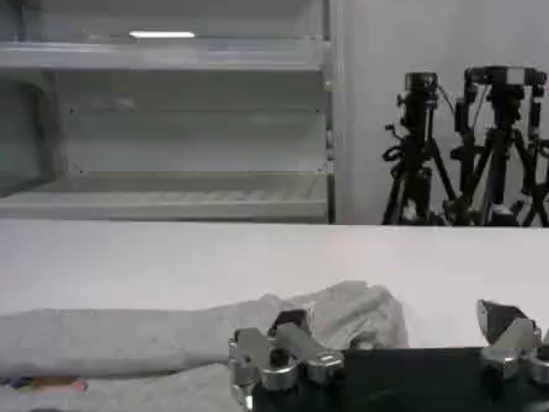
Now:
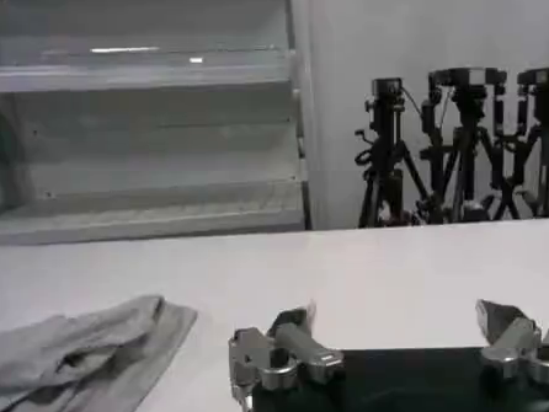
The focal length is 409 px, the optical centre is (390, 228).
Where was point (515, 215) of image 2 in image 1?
[545, 223]
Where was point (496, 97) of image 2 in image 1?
[534, 99]
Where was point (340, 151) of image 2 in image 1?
[368, 146]
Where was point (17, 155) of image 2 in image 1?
[53, 131]
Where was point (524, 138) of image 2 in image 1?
out of view
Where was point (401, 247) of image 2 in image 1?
[427, 248]
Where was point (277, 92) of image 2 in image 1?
[309, 81]
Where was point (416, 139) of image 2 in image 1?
[448, 138]
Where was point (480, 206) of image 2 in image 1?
[509, 211]
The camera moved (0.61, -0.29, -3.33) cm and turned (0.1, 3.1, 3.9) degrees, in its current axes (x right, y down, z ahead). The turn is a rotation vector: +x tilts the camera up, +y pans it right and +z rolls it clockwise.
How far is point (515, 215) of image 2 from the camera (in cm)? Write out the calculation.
Same point in image 1: (545, 223)
Lens distortion: small
With the camera's turn undone = (545, 223) rotated by (-0.1, -3.1, -3.9) degrees = (520, 214)
Disparity in x = 520 - 515 = 5 px, too small to triangulate
Depth by eye ≈ 138.2 cm
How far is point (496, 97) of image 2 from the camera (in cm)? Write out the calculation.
Same point in image 1: (534, 99)
Lens distortion: small
With the camera's turn undone = (534, 99) rotated by (-0.1, -3.1, -3.9) degrees = (501, 93)
Disparity in x = 501 - 496 = 5 px, too small to triangulate
Depth by eye ≈ 136.1 cm
